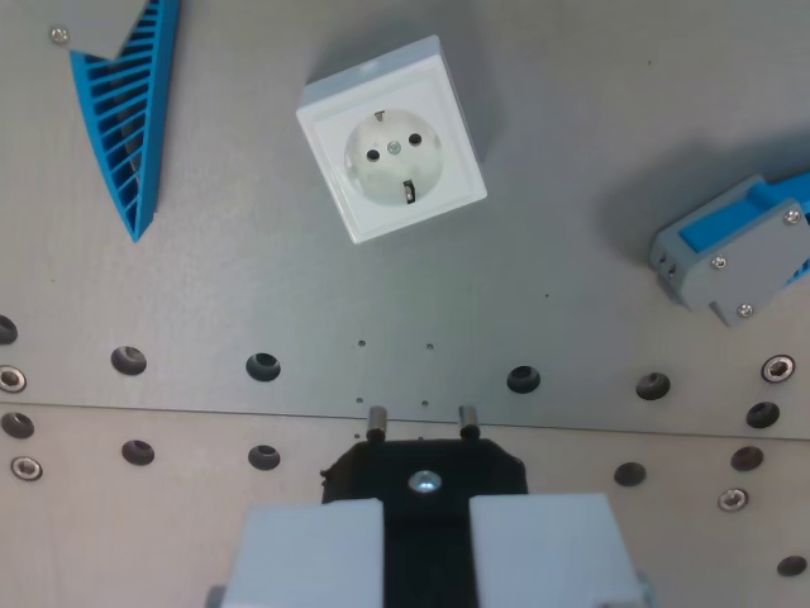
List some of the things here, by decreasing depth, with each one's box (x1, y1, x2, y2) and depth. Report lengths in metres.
- blue gray plastic device: [649, 174, 810, 326], 0.340 m
- blue plastic wedge: [71, 0, 180, 242], 0.324 m
- white power socket: [297, 35, 487, 243], 0.319 m

